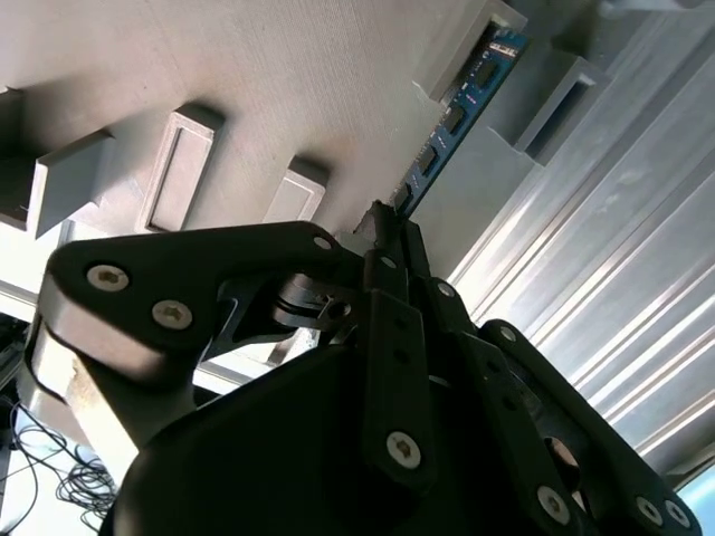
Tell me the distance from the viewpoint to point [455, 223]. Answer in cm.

About 19.8cm

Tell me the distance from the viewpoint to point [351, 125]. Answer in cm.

About 17.6cm

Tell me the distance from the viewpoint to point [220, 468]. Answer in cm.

About 5.7cm

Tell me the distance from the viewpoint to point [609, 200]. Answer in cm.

About 19.7cm

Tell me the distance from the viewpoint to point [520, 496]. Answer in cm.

About 6.6cm

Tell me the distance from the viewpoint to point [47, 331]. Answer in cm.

About 7.2cm

